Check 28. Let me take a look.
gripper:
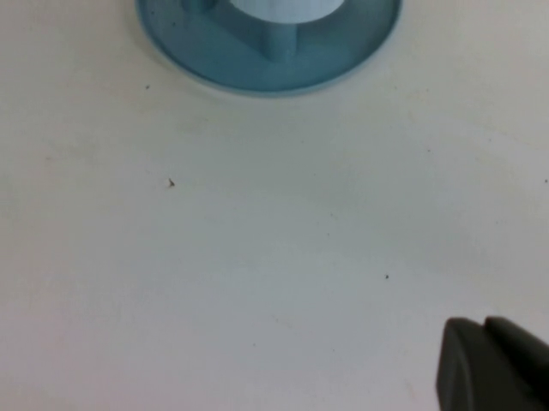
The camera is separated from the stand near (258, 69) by 35.2 centimetres.
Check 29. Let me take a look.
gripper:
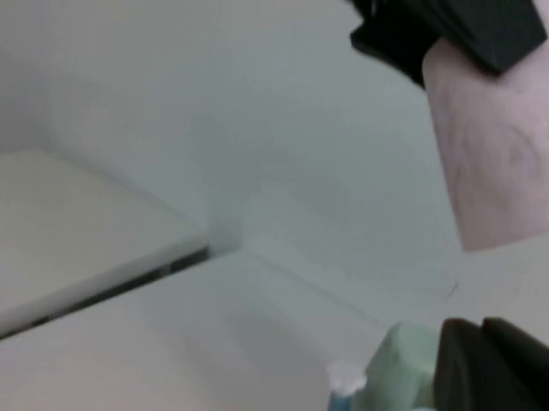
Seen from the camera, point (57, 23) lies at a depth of 102.4 centimetres.
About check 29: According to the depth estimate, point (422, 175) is 62.6 centimetres from the camera.
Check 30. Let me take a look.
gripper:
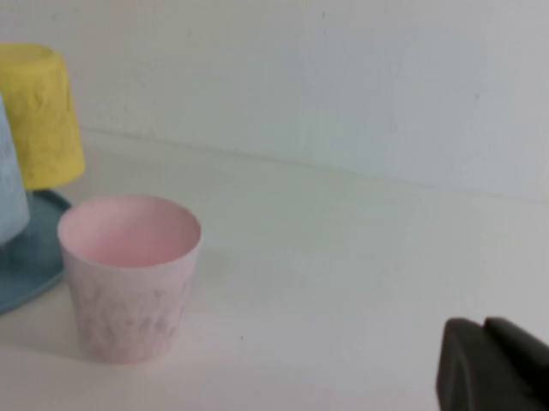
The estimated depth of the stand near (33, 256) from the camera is 38.2 centimetres.
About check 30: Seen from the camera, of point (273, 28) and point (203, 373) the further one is point (273, 28).
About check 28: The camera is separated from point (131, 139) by 33.4 centimetres.
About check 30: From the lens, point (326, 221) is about 51.4 centimetres away.
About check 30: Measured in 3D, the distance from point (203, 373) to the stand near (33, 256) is 15.9 centimetres.
